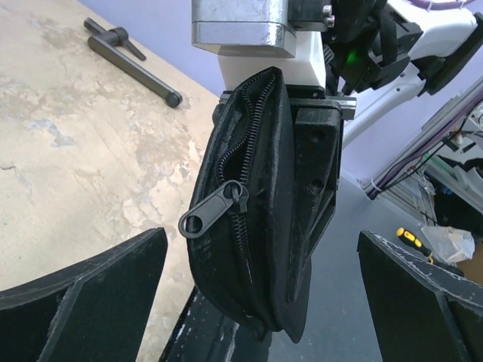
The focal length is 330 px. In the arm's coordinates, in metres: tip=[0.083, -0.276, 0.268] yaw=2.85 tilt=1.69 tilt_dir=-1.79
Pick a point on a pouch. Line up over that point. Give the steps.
Pouch: pixel (236, 224)
Where the gripper would land: (260, 237)
Offset right in the image ≈ -0.017 m
Offset up in the image ≈ -0.011 m (measured in the arm's xy plane; from this camera angle, the point appears above the landing spot)
Image right, in the arm's axes = (cos(yaw), sin(yaw)) = (cos(2.85), sin(2.85)) = (-0.958, 0.287)
Image up, in the arm's axes = (-sin(yaw), cos(yaw)) = (-0.287, -0.958)
Move = offset right * image right + offset up * image up = -0.017 * (-0.958, 0.287) + (-0.011) * (-0.287, -0.958) = (0.019, 0.006) m
Goal = tip + move = (0.083, -0.276) + (0.019, 0.006) = (0.102, -0.270) m
Distance to move = sqrt(0.019^2 + 0.006^2) = 0.01992 m
Lined up already (within 0.02 m)? 0.01992 < 0.02, so yes
